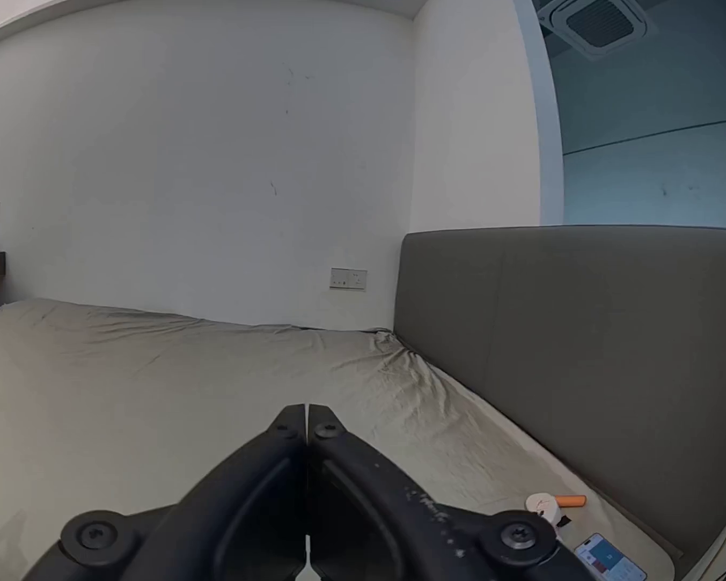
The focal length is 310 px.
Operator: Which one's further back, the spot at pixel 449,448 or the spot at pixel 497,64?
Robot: The spot at pixel 497,64
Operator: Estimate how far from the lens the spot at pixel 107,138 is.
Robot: About 99.3 cm
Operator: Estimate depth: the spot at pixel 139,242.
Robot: About 113.3 cm
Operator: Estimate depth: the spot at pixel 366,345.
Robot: About 127.2 cm
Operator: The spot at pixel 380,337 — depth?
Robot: About 140.6 cm
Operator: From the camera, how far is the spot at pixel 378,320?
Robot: About 150.8 cm
